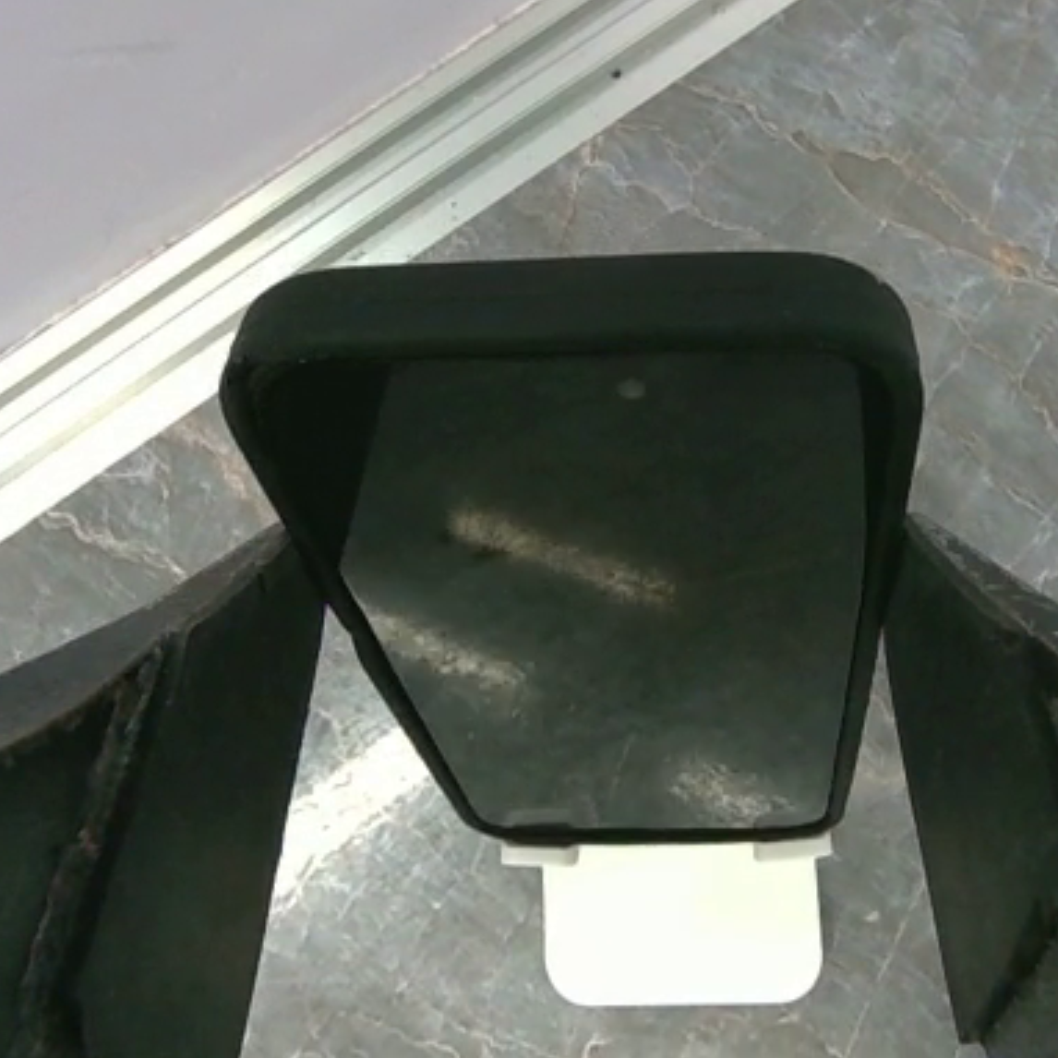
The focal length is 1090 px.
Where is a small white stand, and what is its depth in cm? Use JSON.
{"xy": [652, 926], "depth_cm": 25.8}
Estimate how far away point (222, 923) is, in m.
0.107
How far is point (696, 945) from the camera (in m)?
0.256
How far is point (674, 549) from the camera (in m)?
0.130
